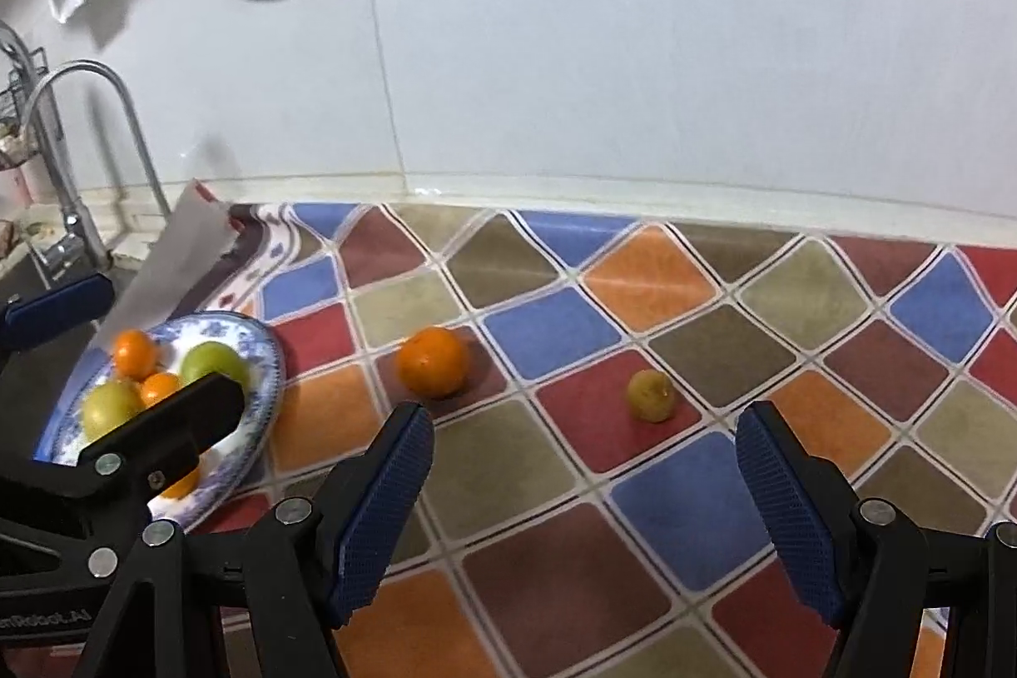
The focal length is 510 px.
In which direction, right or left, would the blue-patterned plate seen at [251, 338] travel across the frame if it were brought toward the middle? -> Right.
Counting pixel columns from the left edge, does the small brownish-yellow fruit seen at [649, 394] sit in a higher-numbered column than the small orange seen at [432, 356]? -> Yes.
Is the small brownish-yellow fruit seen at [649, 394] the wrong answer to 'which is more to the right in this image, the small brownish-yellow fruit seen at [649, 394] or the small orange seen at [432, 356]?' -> No.
